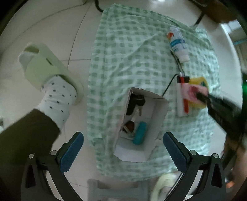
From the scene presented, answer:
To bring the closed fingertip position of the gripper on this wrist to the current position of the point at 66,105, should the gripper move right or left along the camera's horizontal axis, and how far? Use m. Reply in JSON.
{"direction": "left", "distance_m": 0.131}

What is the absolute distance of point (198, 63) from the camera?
282 mm

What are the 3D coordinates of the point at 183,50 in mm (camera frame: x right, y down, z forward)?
(204, -182, 235)

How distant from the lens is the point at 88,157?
0.32 meters

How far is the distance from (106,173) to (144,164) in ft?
0.50

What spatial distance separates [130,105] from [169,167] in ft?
1.12

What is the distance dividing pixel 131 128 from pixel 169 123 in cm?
14.0

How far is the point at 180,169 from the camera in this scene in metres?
0.06

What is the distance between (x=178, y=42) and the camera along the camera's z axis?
0.23 meters

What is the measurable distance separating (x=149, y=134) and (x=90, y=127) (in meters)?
0.19

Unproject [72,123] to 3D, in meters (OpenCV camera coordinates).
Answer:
(-0.182, 0.069, 0.302)

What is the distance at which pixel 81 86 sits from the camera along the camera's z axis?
11.16 inches

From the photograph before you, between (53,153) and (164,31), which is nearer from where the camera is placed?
(53,153)

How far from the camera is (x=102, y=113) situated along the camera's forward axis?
29.7cm

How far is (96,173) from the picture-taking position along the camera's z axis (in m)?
0.33

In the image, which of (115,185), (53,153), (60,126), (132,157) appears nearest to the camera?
(53,153)

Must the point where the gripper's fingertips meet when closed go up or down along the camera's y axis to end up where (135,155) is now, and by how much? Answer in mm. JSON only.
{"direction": "down", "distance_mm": 99}

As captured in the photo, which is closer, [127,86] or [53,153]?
[53,153]

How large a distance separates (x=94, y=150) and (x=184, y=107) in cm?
35.9

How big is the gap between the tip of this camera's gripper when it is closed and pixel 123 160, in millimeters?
119

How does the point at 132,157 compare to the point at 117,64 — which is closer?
the point at 132,157

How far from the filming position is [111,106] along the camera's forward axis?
0.29 metres

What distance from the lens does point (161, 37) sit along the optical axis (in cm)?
26.7

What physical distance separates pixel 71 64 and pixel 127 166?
16.55 inches

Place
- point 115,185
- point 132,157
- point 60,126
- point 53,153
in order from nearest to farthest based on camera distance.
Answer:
point 53,153 → point 60,126 → point 132,157 → point 115,185

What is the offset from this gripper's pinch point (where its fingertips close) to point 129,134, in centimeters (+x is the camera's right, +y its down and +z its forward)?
(1.9, 6.2, 16.9)

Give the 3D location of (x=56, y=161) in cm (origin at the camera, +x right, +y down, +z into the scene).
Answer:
(-5.5, 4.7, 5.4)
